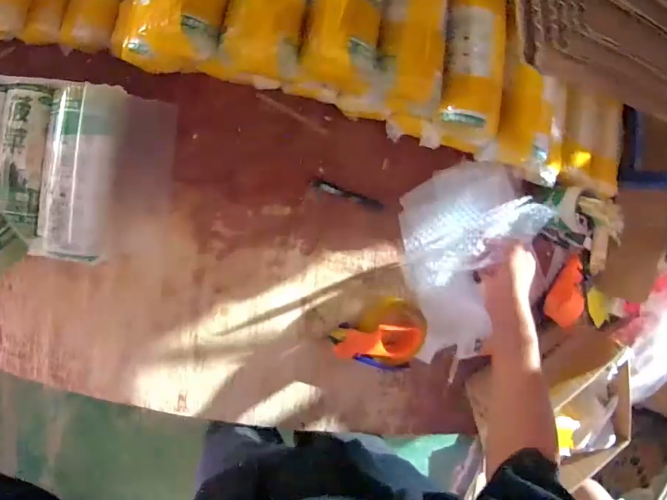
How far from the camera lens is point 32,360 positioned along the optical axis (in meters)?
0.664

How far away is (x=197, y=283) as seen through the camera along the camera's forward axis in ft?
2.367

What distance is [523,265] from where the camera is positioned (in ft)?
1.913

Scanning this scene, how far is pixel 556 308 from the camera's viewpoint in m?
0.875

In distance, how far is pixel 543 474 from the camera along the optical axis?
1.248ft

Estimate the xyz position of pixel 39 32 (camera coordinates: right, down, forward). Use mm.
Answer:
(-454, -346, 532)

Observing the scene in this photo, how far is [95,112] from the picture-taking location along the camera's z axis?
499 millimetres

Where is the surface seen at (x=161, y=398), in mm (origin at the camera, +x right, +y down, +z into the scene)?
(-295, 273, 725)

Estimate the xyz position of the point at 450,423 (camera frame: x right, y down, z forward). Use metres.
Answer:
(0.265, 0.374, 0.895)

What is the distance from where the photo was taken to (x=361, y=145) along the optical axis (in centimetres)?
74.4

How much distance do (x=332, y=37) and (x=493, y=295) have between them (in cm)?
39.8

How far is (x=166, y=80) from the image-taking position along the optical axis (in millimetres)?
657

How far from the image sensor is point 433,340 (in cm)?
80.1
